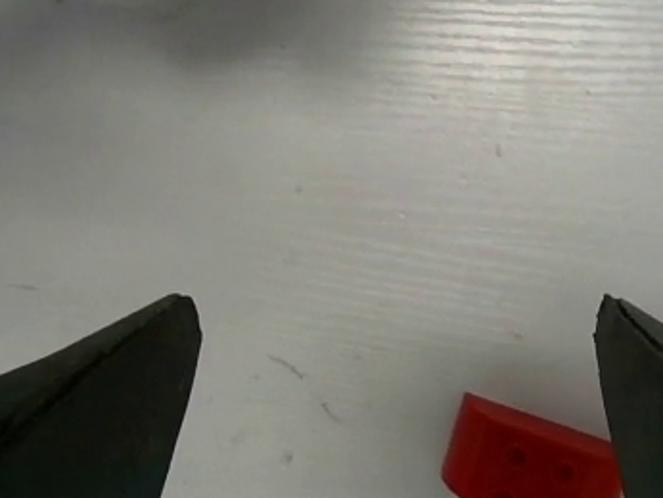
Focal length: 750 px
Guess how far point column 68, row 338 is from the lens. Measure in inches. 12.6 in
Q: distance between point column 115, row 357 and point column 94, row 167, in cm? 20.8 cm
